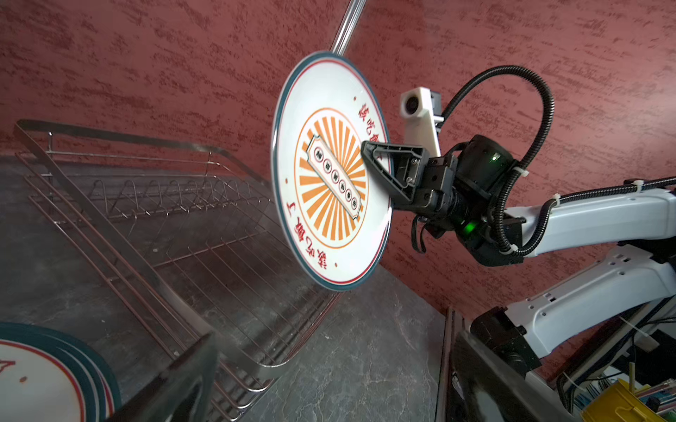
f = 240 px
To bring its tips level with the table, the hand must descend 20.6 cm.
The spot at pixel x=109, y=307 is 0.0 cm above the table.
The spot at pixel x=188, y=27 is 29.0 cm above the table.
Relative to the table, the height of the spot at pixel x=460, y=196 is 27.7 cm.
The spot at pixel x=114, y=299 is 0.0 cm above the table.
